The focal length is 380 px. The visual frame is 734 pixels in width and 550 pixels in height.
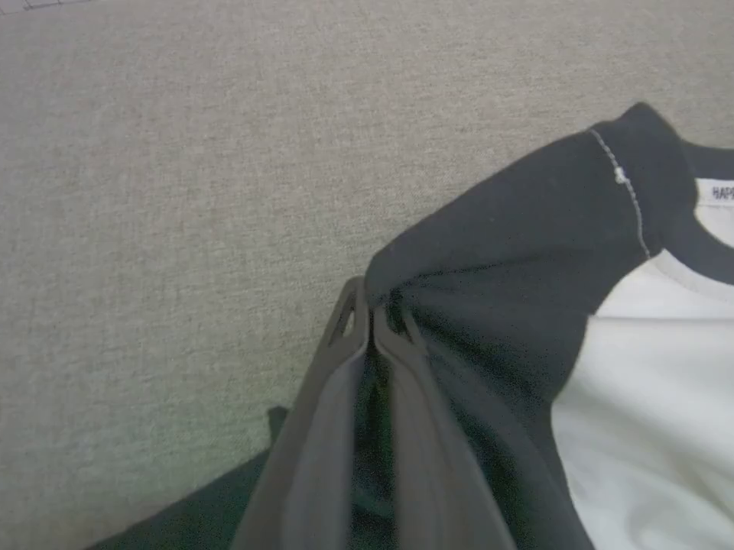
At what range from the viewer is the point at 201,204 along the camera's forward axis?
13.8cm

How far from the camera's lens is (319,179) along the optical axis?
143 mm

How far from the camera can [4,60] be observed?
0.169m

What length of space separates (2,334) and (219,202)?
8.5 centimetres

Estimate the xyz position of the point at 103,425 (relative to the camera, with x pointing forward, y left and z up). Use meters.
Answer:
(0.110, 0.080, -0.046)

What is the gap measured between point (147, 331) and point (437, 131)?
0.133 m

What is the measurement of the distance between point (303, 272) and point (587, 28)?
0.197 metres

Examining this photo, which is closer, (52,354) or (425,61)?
(52,354)

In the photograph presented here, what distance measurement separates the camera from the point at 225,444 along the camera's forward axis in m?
0.109

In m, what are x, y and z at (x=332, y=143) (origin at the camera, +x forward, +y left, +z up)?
(0.150, 0.014, 0.054)

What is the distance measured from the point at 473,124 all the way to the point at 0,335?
0.633 feet

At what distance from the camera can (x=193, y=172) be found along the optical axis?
143 mm

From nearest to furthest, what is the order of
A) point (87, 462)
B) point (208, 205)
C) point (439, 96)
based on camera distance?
1. point (87, 462)
2. point (208, 205)
3. point (439, 96)

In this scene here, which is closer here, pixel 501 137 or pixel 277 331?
pixel 277 331

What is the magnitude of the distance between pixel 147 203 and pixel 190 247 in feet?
0.089

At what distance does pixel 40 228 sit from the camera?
5.21 inches

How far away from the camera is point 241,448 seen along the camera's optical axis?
10.9cm

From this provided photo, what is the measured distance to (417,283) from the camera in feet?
0.368

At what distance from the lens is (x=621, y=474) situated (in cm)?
11.2

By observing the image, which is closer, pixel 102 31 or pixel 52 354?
pixel 52 354

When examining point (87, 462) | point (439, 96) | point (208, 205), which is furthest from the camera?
point (439, 96)

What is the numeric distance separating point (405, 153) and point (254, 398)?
106 mm

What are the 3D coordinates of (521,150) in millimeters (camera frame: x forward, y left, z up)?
(152, -63, 52)
